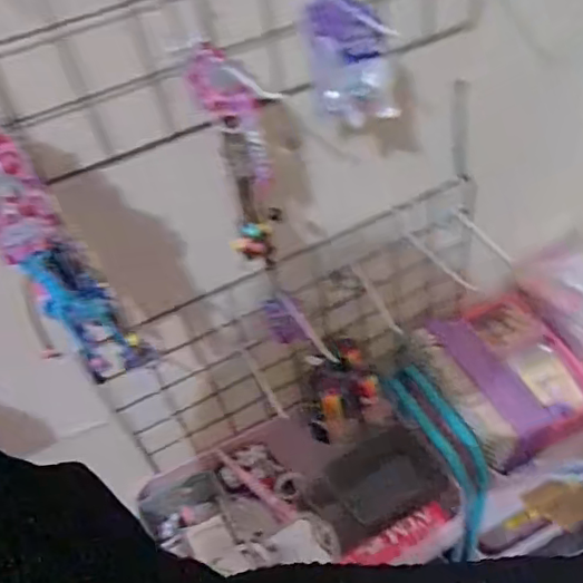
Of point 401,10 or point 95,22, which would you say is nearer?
point 95,22

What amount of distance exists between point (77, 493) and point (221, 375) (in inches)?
20.87

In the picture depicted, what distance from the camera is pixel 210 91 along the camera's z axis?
0.555 metres

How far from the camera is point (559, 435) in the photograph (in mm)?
886

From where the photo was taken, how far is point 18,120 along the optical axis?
0.574m

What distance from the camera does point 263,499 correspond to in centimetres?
86.8

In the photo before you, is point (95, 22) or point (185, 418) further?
point (185, 418)

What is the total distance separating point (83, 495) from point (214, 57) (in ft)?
1.172

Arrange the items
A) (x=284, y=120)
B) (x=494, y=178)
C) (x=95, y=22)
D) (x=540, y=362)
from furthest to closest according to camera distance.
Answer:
(x=540, y=362) > (x=494, y=178) > (x=284, y=120) > (x=95, y=22)

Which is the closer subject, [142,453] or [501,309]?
[142,453]

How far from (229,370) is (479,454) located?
35.2cm

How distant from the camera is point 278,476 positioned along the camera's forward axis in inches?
34.76

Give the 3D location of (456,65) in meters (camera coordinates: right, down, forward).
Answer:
(0.185, -0.242, 0.735)

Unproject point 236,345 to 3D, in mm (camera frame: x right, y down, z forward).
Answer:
(-61, 71, 820)

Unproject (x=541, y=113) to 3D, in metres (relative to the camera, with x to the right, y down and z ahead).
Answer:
(0.294, -0.204, 0.761)

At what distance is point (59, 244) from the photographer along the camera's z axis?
0.516 m

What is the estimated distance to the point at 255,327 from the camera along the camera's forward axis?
31.87 inches

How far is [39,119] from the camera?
579 mm

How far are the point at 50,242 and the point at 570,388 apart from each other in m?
0.715

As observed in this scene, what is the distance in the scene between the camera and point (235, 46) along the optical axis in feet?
2.064

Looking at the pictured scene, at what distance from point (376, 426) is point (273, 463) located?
0.151 meters

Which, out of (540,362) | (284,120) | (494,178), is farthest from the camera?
(540,362)

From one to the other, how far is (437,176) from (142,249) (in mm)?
359
